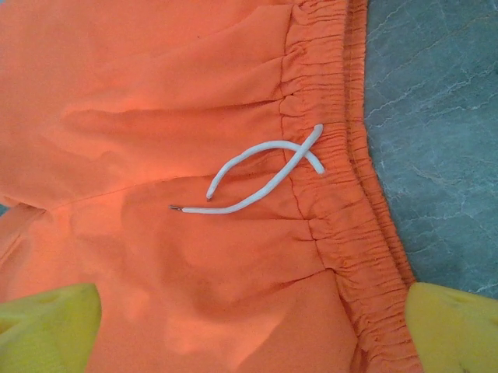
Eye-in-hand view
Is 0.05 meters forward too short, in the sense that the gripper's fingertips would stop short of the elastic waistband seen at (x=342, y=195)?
Yes.
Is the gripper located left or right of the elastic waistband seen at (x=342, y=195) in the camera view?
left
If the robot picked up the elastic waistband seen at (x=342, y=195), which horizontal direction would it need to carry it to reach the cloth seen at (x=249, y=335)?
left
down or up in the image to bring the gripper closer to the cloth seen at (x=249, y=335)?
down
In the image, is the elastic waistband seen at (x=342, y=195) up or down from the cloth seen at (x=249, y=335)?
up
